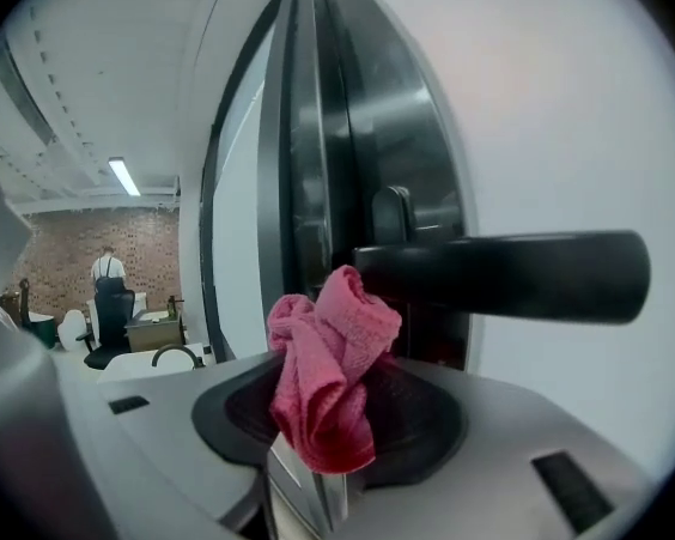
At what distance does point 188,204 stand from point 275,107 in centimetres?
306.8

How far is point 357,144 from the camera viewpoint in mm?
147

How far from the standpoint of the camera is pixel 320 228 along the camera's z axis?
0.143 metres

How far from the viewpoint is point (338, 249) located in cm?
13.7

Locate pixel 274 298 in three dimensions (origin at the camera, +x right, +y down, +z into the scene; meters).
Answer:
(-0.064, 0.030, 0.176)

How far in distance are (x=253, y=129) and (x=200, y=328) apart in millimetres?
2651

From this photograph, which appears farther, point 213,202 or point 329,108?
point 213,202

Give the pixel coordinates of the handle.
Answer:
[502, 277]

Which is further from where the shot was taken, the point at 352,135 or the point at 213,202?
the point at 213,202

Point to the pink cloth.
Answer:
[328,368]

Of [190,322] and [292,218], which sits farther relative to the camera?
[190,322]

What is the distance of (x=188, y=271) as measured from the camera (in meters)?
2.127

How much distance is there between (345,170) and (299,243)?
0.076m

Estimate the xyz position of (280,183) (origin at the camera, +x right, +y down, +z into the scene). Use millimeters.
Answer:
(-56, -86, 164)

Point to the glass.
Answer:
(579,92)

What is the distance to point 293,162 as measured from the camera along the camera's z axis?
16.3cm

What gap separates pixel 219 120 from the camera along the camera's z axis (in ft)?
4.425

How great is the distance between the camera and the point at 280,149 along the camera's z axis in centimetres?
16.3

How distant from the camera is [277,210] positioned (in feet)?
0.544

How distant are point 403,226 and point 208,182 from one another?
80.90 inches
